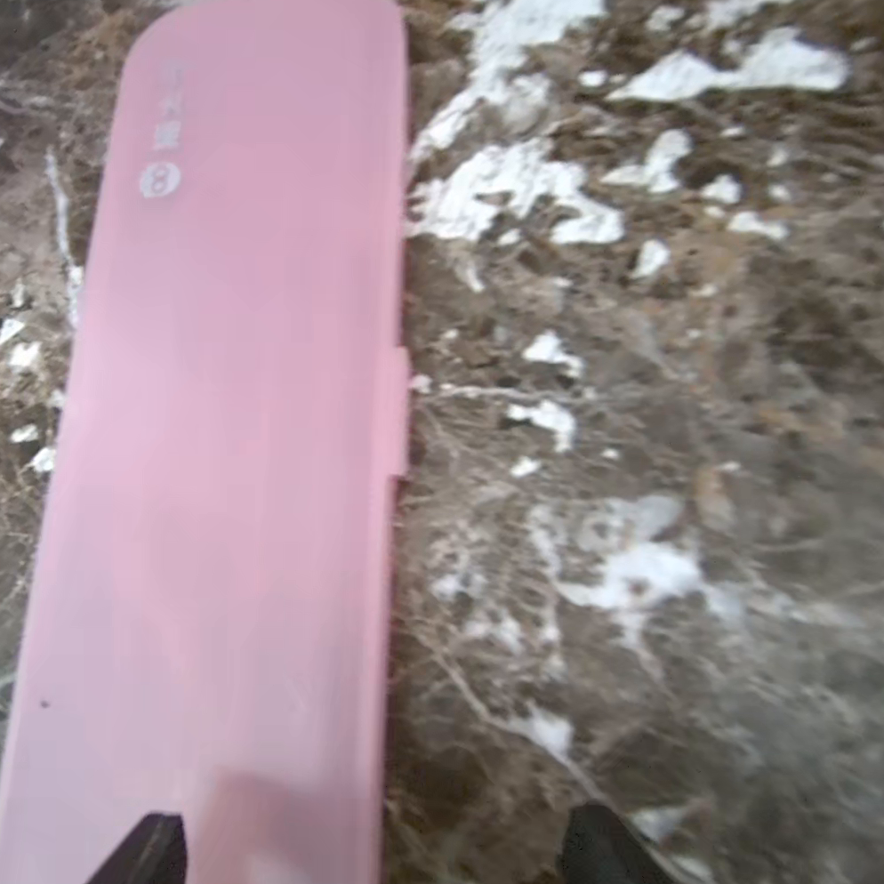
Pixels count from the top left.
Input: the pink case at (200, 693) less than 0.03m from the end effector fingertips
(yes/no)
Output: No
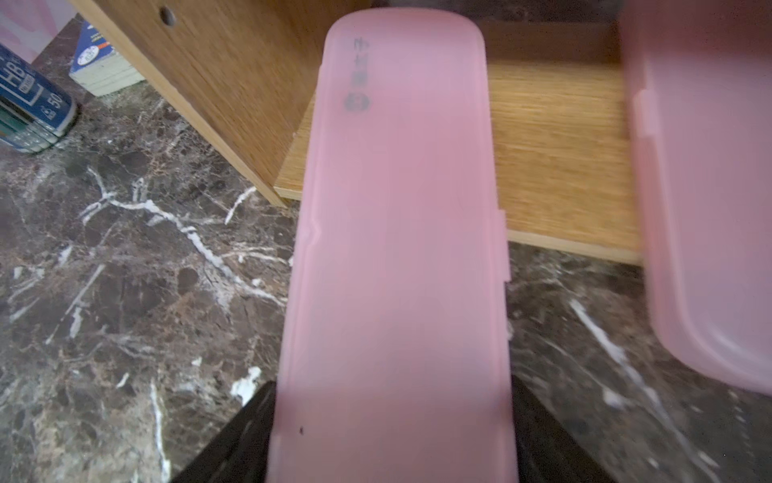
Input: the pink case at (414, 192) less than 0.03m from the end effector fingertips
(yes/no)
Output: No
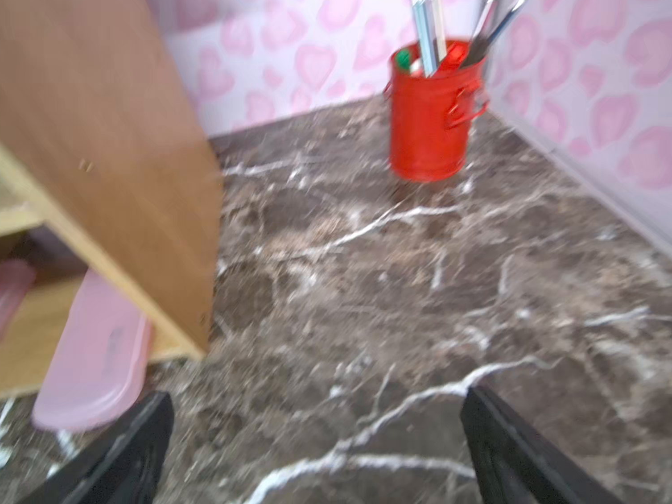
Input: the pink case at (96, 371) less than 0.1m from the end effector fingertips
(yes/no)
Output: No
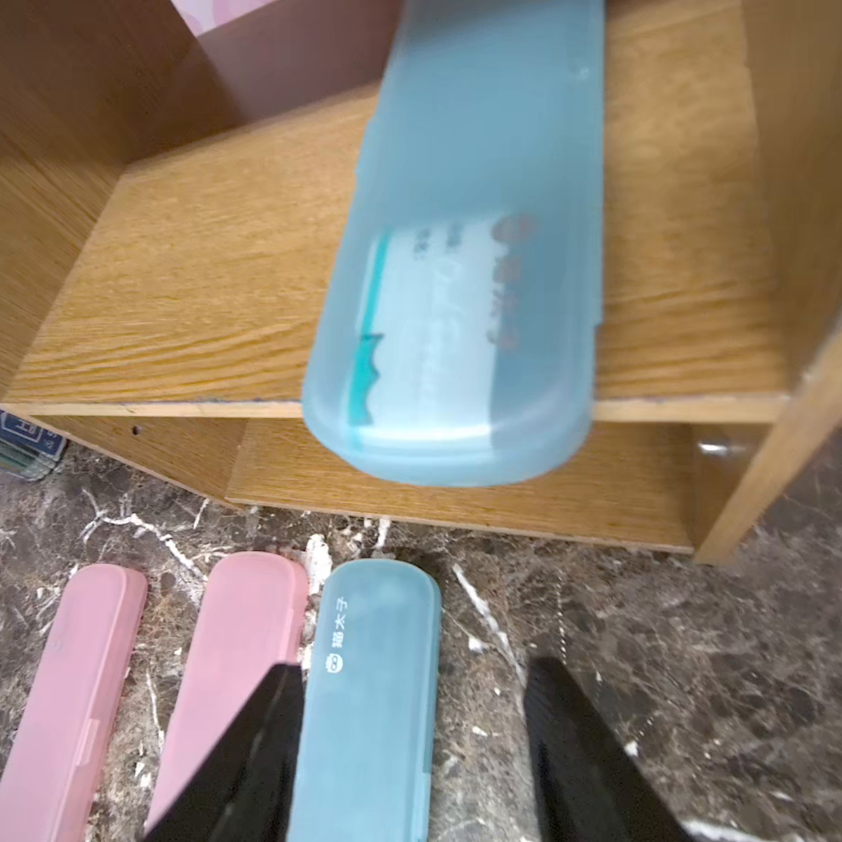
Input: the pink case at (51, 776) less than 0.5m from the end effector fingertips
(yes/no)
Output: Yes
